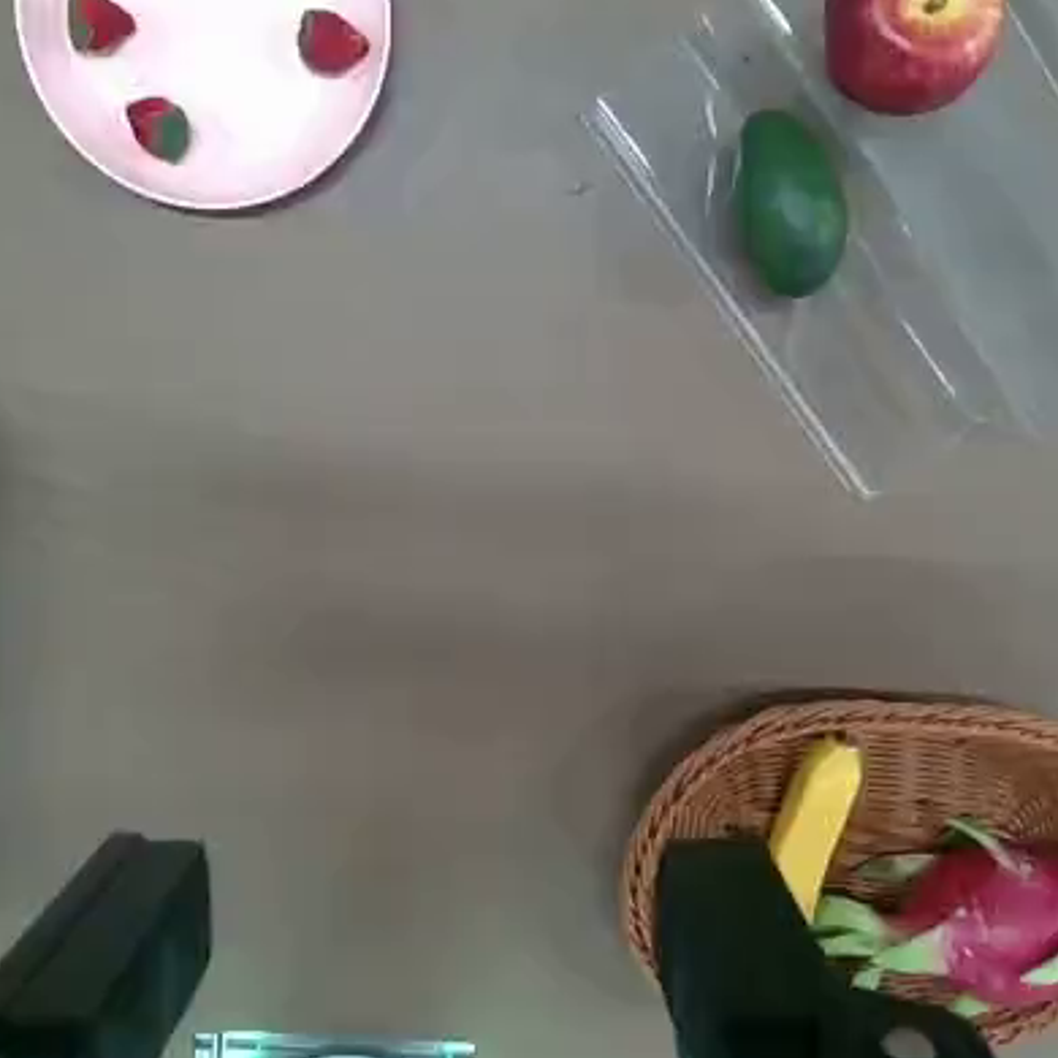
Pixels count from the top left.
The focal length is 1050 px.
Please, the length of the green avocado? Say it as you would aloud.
Ten centimetres.

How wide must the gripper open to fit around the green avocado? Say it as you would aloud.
Six centimetres.

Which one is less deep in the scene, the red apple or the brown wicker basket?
The red apple.

